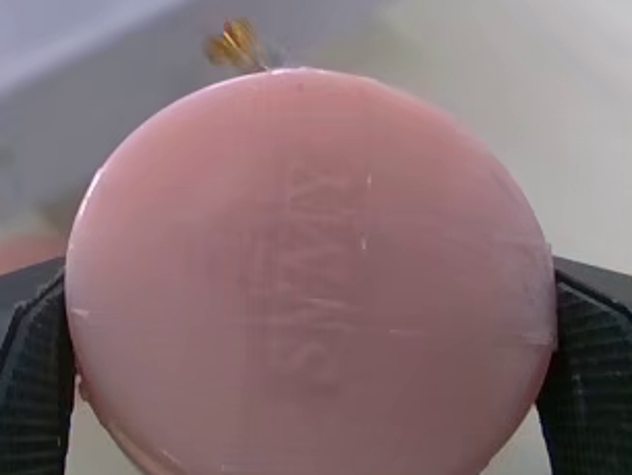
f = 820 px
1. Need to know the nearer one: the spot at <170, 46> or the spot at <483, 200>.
spot at <483, 200>
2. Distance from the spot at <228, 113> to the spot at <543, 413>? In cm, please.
4.7
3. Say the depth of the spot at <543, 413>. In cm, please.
9.3
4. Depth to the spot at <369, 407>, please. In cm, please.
7.9
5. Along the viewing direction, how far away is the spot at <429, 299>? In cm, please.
8.3
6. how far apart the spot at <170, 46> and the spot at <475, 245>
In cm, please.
13.3
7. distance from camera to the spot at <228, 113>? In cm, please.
8.8
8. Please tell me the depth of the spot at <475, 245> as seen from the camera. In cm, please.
8.6
